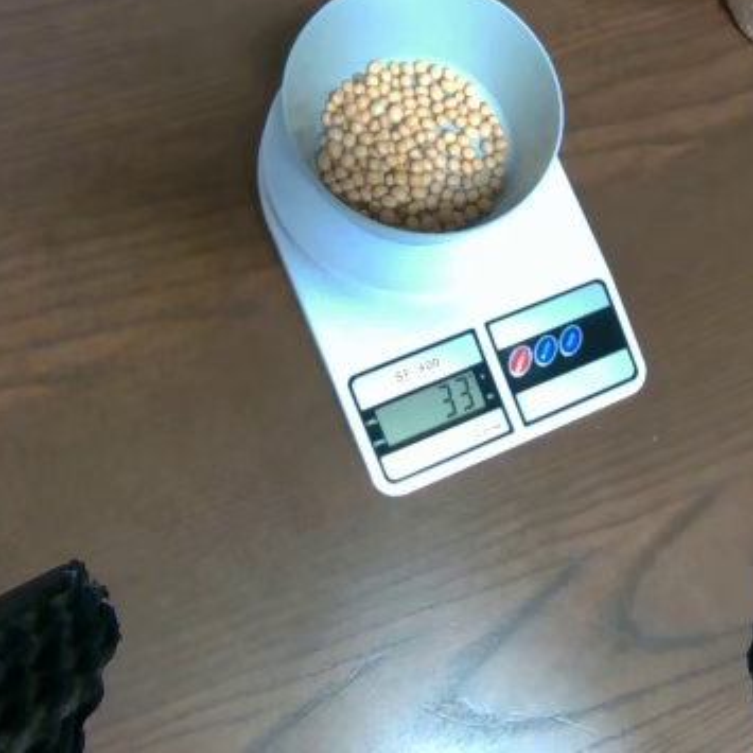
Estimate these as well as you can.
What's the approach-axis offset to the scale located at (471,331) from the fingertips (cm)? 24.5
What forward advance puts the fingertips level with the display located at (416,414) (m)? 0.221
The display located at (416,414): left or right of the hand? left
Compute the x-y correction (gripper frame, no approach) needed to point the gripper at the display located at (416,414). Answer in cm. left by 1.1; down by 9.4
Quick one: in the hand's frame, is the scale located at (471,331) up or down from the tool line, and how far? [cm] down by 6.1
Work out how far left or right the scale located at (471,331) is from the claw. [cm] right by 1.6
